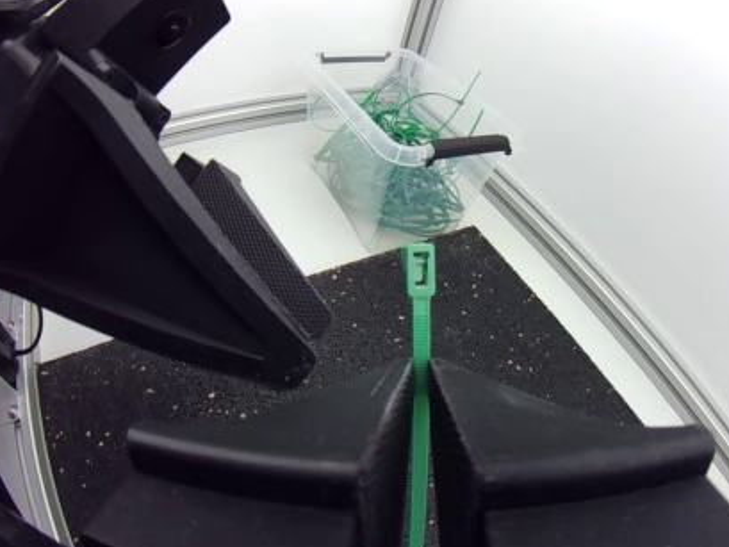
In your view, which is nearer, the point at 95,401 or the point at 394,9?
the point at 95,401

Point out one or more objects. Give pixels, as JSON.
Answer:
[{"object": "green cable tie", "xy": [419, 323]}]

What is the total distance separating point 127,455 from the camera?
0.294 meters

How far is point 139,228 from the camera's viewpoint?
0.070 metres

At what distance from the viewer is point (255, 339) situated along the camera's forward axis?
0.252 ft

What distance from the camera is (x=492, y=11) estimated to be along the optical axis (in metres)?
0.540

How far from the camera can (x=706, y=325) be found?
0.384m

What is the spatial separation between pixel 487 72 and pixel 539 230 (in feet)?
0.934

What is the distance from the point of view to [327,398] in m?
0.068

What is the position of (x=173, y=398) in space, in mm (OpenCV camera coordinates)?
(-182, 116, 340)

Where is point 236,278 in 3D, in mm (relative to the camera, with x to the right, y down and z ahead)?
(-24, 1, 73)

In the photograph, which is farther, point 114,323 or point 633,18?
point 633,18

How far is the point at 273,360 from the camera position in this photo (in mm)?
78

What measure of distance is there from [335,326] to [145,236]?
14.02 inches

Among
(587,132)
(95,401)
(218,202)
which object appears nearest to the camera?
(218,202)

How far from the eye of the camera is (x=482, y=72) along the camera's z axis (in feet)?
1.995

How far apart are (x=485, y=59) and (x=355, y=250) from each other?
15.66 inches

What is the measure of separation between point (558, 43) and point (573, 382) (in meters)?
0.464
